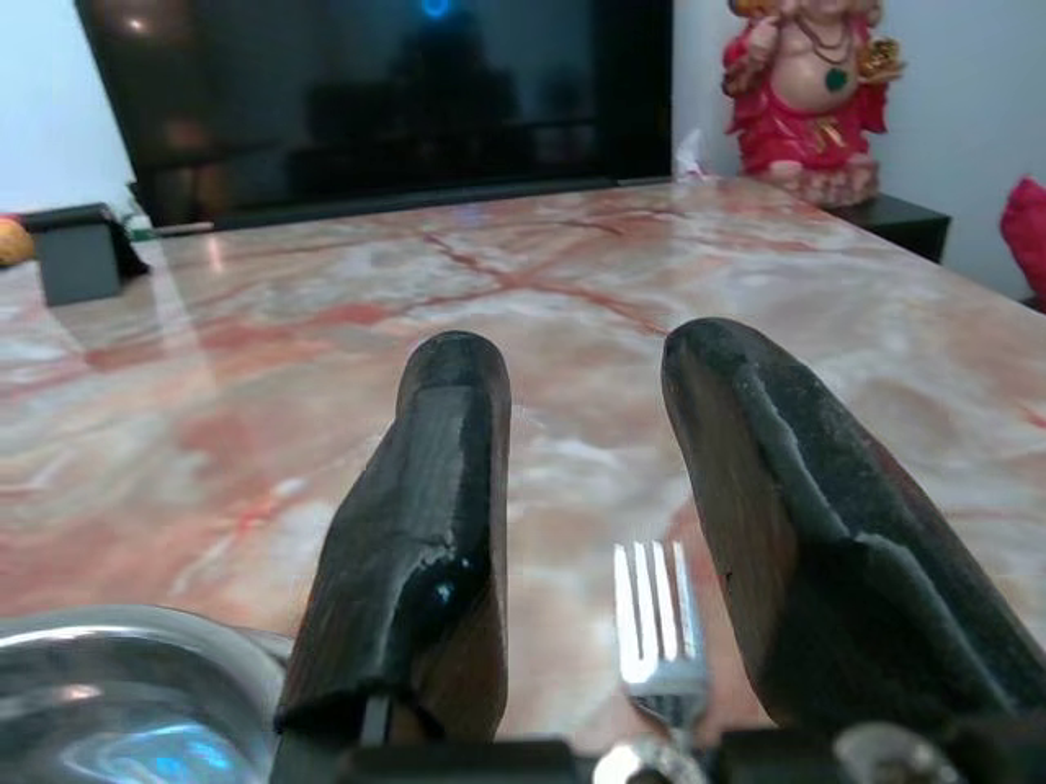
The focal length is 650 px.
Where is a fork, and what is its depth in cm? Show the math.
Position in the image: (662, 649)
Opposite edges: (620, 649), (703, 643)
Size in pixels = sqrt((703 - 620)**2 + (649 - 643)**2) = 83 px
Physical size ~ 2.4 cm
Distance = focal length * physical size / size in pixels = 650 * 2.4 / 83 = 18.8 cm
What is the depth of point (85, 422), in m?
0.362
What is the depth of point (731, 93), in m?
1.204
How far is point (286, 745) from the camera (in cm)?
6.2
